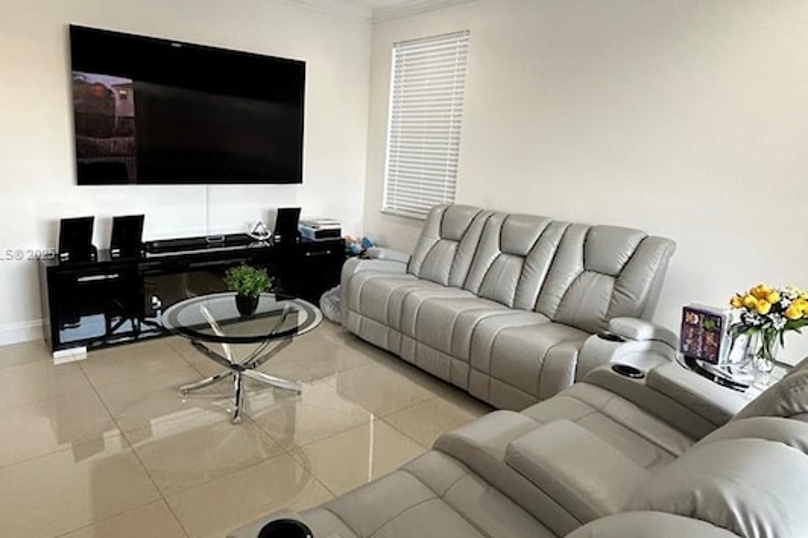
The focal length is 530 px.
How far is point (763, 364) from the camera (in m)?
2.148
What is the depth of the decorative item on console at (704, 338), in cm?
240.6
